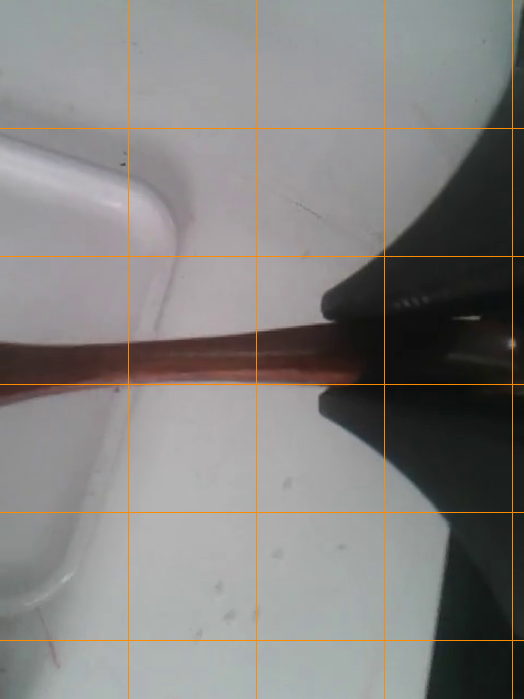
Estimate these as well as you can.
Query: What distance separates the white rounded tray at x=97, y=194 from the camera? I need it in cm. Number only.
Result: 26.0
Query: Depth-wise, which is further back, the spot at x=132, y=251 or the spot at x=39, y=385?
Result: spot at x=132, y=251
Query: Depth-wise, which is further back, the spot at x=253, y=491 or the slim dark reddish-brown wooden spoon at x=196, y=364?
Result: spot at x=253, y=491
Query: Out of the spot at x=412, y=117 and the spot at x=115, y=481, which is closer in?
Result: spot at x=115, y=481
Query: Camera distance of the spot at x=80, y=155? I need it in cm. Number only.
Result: 26.2
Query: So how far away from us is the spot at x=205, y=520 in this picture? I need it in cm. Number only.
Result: 25.2
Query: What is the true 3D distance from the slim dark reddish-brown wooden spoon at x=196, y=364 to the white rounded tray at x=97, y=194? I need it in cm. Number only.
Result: 18.4
